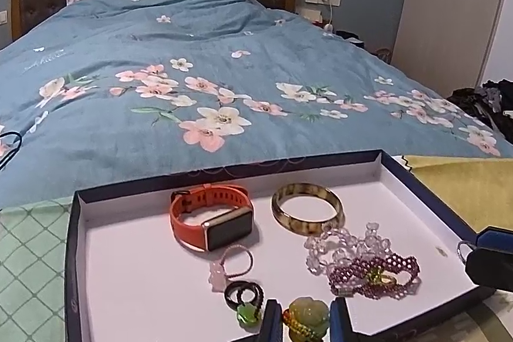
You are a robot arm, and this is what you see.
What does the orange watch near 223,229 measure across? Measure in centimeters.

6 centimeters

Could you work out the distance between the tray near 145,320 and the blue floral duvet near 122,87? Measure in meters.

0.55 meters

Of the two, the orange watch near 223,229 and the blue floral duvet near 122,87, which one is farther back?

the blue floral duvet

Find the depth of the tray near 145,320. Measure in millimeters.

206 millimeters

